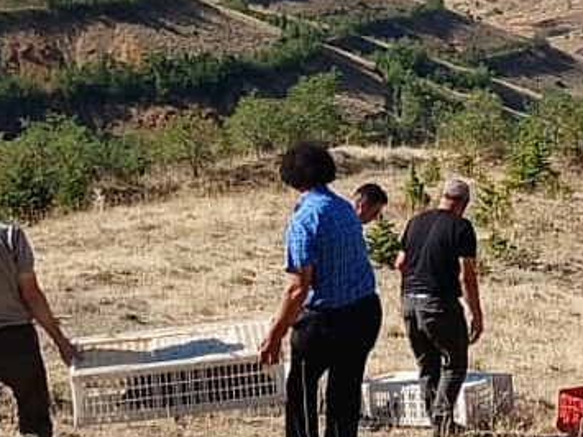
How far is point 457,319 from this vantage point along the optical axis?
8.06 metres

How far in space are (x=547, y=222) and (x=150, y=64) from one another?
33571mm

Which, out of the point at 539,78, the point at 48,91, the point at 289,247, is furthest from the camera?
the point at 539,78

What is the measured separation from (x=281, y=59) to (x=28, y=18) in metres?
9.49

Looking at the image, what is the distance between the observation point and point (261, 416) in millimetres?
8804

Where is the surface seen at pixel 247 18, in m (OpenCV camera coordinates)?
(-1.85, -8.34, 58.90)

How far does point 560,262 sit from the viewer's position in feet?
53.5

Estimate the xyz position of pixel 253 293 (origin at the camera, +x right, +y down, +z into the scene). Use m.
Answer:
(-0.35, 0.70, 13.27)

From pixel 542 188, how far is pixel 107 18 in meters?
35.6

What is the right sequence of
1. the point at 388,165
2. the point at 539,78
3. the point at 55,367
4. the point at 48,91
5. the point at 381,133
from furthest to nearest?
the point at 539,78, the point at 48,91, the point at 381,133, the point at 388,165, the point at 55,367

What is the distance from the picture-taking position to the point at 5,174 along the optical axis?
20386 millimetres

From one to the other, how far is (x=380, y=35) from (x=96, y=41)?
23511mm

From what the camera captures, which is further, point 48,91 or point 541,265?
point 48,91

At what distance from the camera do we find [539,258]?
643 inches

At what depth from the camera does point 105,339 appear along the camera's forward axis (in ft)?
28.5

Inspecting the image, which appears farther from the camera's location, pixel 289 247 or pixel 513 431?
pixel 513 431

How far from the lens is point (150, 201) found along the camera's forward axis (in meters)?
21.4

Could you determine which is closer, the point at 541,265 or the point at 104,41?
the point at 541,265

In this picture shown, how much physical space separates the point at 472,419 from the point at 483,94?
35.6m

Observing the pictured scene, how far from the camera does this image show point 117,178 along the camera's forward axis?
2330 cm

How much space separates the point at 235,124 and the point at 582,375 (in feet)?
55.5

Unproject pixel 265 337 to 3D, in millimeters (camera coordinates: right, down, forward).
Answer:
(-143, 651, 7724)

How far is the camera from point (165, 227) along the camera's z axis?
1753cm
